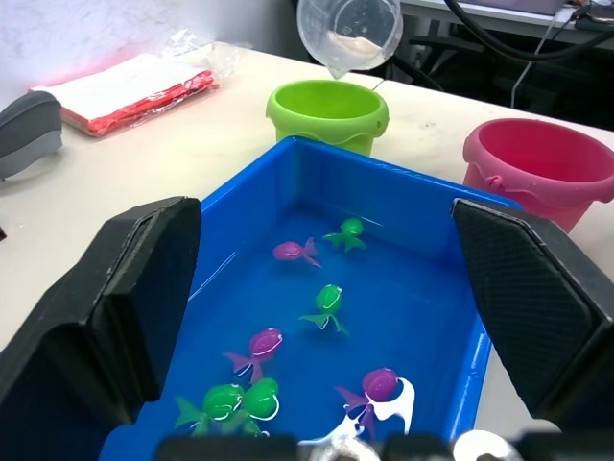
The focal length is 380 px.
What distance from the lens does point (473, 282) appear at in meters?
0.088

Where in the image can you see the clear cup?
(350, 33)

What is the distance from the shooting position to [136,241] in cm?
6.6

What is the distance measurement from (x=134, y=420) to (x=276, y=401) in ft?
0.510

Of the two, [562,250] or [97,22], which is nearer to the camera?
[562,250]

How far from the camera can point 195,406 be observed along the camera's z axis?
20.7 centimetres

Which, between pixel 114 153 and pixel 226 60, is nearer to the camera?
pixel 114 153

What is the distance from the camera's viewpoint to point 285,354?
235 mm

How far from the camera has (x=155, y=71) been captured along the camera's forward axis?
0.595 metres

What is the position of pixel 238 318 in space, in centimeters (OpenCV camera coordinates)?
(-4.6, 6.0, 25.8)

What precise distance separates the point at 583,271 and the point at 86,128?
55.9 cm

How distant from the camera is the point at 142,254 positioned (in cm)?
6.4

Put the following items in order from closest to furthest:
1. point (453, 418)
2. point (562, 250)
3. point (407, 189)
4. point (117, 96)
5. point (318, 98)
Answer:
point (562, 250) < point (453, 418) < point (407, 189) < point (318, 98) < point (117, 96)

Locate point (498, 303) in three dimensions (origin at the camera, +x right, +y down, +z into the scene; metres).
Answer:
(0.040, 0.015, 0.077)

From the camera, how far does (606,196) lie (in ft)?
0.877

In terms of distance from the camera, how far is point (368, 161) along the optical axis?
29.7 centimetres

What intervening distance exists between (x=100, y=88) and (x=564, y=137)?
0.599m
